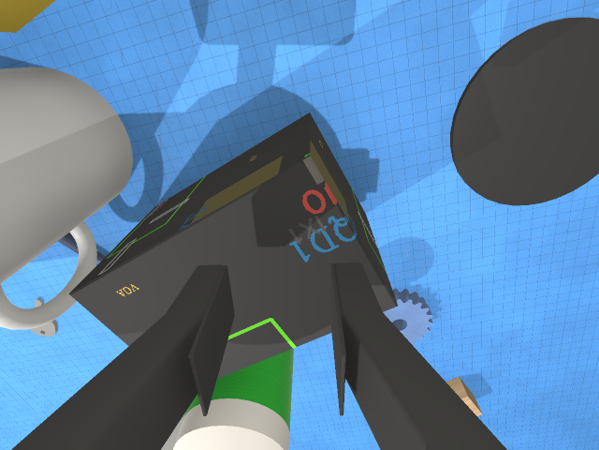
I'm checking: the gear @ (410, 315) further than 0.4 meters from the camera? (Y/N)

N

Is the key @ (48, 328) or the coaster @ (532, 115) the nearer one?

Of the key @ (48, 328) and the coaster @ (532, 115), nearest the camera position is the coaster.

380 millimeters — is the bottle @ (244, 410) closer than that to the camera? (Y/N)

Y

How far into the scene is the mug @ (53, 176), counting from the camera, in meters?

Relative to the camera, the mug @ (53, 176) sits at a depth of 0.143 meters.

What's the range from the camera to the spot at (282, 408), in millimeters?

The estimated depth of the spot at (282, 408) from the camera is 191 millimeters.

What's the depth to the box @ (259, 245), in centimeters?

Along the camera's viewing axis, the box @ (259, 245) is 12.9 centimeters out.

